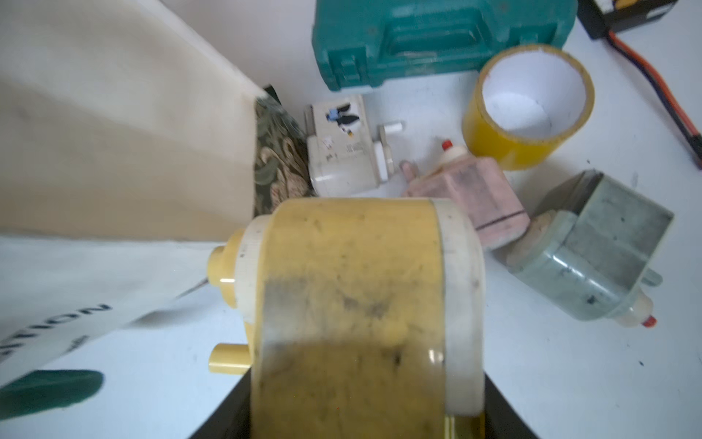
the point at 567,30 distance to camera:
0.218 m
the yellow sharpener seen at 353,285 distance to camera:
0.063 m
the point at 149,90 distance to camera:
0.136 m
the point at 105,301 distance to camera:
0.142 m
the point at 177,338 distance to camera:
0.256 m
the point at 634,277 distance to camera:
0.153 m
